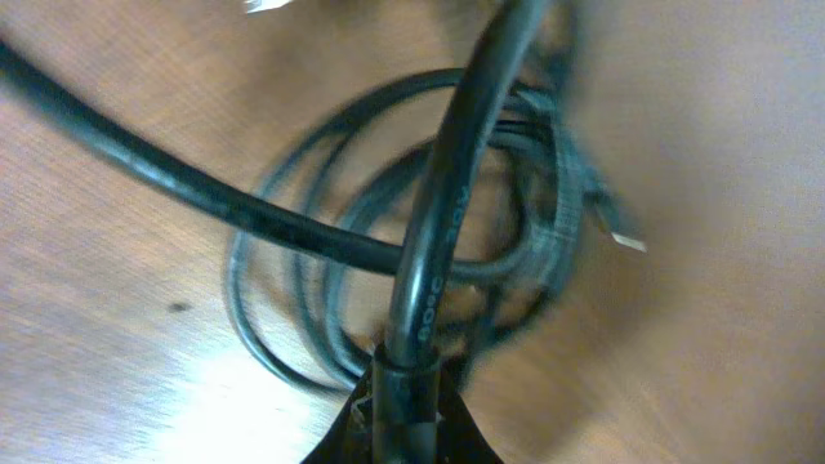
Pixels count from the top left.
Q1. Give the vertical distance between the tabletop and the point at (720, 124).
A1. 0.0 inches

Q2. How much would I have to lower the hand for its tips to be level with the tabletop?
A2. 3.3 inches

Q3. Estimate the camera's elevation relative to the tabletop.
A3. 6.1 inches

